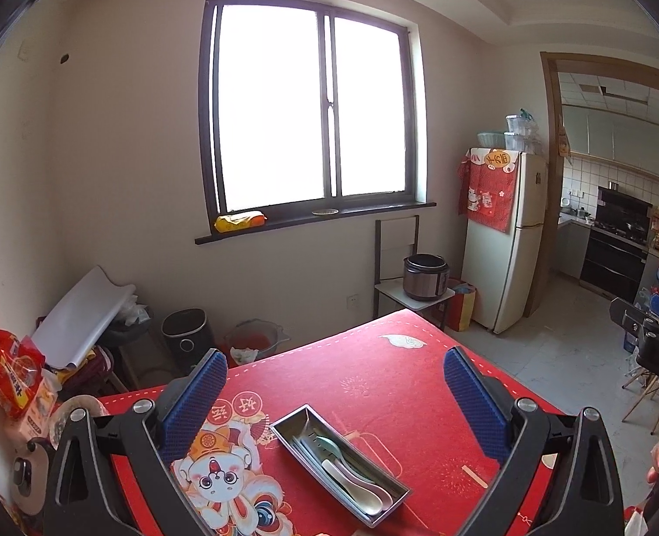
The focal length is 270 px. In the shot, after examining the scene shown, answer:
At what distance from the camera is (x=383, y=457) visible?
41.0 centimetres

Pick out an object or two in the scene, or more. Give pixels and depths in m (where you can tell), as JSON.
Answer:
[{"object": "stand", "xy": [399, 295], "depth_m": 1.596}, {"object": "bin", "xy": [187, 337], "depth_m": 1.024}, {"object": "red table mat", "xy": [379, 375], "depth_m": 0.626}, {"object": "long metal tray", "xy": [287, 425], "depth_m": 0.476}, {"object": "snack bag", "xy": [9, 375]}, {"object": "fridge", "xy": [504, 239], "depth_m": 1.551}]

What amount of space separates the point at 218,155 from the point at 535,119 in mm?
2245

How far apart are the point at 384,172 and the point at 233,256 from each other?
1122 mm

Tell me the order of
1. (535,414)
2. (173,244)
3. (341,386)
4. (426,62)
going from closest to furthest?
(535,414) < (341,386) < (173,244) < (426,62)

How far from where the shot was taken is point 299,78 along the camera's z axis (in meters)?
1.227

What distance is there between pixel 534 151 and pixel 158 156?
7.552 feet

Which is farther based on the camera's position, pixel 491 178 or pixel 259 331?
pixel 491 178

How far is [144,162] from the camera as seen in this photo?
0.940 m

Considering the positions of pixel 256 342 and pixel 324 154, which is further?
pixel 324 154

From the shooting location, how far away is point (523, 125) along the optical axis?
1251 mm

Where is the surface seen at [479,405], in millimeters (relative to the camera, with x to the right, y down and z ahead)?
(57, 53, 82)

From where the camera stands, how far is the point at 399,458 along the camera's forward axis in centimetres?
40.3

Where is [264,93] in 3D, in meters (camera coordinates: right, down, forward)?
(-0.344, -0.922, 1.179)

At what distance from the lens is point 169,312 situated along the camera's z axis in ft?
3.797

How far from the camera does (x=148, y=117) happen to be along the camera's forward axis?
0.873 m

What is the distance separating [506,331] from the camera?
1788 mm

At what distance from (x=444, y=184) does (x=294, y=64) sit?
131.1 cm
